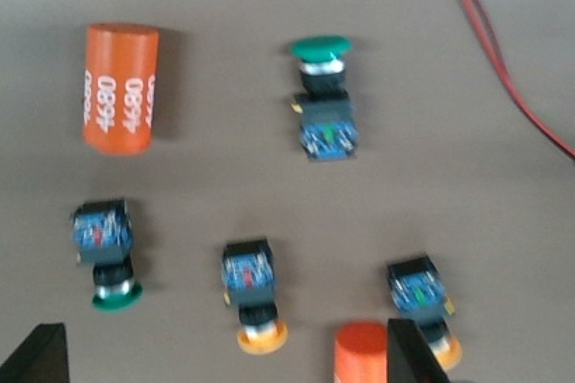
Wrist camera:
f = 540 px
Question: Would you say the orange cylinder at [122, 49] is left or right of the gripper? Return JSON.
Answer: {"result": "left"}

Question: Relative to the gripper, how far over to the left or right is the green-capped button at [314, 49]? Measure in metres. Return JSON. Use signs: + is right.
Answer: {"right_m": 0.04}

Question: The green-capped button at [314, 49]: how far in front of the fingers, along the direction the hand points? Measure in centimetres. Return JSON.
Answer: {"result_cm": 19}

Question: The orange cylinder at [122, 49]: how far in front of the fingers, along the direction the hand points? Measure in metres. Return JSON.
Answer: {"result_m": 0.19}

